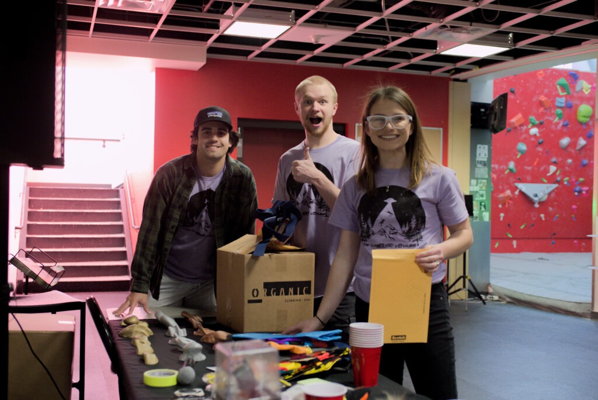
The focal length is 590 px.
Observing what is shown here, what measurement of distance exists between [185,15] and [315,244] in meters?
3.91

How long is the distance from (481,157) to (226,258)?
6922 millimetres

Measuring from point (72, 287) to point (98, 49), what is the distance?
3147 mm

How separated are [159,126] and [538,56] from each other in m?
4.66

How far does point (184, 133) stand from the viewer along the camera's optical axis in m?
7.24

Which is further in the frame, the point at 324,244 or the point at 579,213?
the point at 579,213

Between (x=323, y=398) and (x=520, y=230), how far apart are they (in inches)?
477

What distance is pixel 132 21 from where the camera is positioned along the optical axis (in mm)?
5938

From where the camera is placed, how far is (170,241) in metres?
2.45

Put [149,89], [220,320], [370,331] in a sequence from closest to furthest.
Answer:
[370,331] < [220,320] < [149,89]

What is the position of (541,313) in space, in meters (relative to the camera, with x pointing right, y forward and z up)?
(2.94, 7.13, -1.38)

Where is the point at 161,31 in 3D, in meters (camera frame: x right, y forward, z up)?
(-1.56, 6.68, 1.91)

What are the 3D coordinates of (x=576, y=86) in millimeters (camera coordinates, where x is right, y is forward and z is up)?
(6053, 12812, 2463)

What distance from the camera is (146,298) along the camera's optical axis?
2.33m

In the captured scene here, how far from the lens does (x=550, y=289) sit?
816cm

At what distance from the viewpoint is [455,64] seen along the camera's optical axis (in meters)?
7.61

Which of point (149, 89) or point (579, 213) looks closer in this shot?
point (149, 89)

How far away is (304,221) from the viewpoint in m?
2.44

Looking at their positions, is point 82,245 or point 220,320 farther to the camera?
point 82,245

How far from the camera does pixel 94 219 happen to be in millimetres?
9500

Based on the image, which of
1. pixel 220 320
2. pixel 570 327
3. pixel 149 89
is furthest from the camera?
pixel 149 89

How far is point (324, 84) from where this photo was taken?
2418 mm

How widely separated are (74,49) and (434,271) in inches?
233
